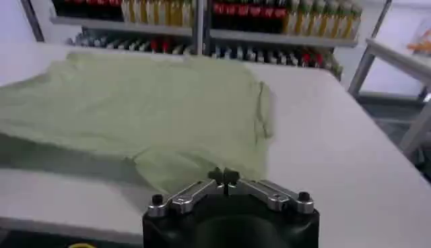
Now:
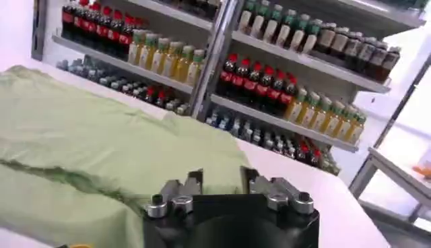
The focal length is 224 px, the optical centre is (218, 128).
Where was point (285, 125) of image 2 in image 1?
[285, 40]
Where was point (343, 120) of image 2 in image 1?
[340, 19]
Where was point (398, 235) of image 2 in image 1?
[409, 114]
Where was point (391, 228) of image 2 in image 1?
[402, 110]
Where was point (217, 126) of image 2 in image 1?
[223, 57]
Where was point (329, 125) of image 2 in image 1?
[327, 27]
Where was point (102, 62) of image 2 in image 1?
[100, 30]
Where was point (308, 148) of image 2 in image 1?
[311, 56]
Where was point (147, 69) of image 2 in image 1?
[144, 24]
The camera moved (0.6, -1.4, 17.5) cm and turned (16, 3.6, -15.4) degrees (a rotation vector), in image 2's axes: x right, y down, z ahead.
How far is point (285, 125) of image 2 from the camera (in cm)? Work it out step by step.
Same point in image 1: (285, 40)
Lens distortion: small
Without the rotation = (285, 40) rotated by (-16, -3.6, 15.4) degrees = (278, 124)
Shift in x = 278 - 285 = -7 px, too small to triangulate
Depth ≈ 125.8 cm
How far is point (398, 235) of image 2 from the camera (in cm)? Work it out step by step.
Same point in image 1: (409, 114)
Lens distortion: small
Without the rotation = (409, 114) rotated by (-16, -3.6, 15.4) degrees = (384, 226)
Shift in x = 384 - 398 = -14 px
Pixels from centre = 384 - 218 = 166 px
Depth = (focal length * move right - pixels from centre * move ahead) / shift = (224 * 0.6 - 166 * 17.5) / (-14) = (134.4 - 2905) / (-14) = -2770.6 / (-14) = 197.9 cm
